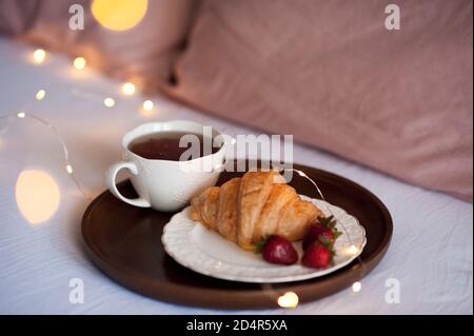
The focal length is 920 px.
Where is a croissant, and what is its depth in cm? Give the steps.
Pixel: (254, 209)
Endpoints: (191, 206), (321, 213)
Size in the image = √((321 − 191)² + (213 − 206)²) = 130 px
True size ≈ 12.5 cm
Distance = focal length × true size / size in the image = 920 × 12.5 / 130 = 88.5 cm
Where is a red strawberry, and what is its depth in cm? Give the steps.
Pixel: (279, 251)
Endpoints: (263, 245), (297, 257)
Size in the image = √((297 − 263)² + (257 − 245)²) = 36 px
True size ≈ 3.2 cm
Distance = focal length × true size / size in the image = 920 × 3.2 / 36 = 81.8 cm
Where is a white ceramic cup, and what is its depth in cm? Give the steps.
Pixel: (165, 173)
Endpoints: (105, 180), (223, 160)
Size in the image = √((223 − 105)² + (180 − 160)²) = 120 px
True size ≈ 12.2 cm
Distance = focal length × true size / size in the image = 920 × 12.2 / 120 = 93.5 cm
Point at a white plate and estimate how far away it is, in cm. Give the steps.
Pixel: (248, 262)
Endpoints: (165, 250), (363, 245)
Size in the image = √((363 − 165)² + (250 − 245)²) = 198 px
True size ≈ 18.3 cm
Distance = focal length × true size / size in the image = 920 × 18.3 / 198 = 85.0 cm
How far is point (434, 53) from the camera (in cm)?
107.3
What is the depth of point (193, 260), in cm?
83.8
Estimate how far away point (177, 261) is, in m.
0.840
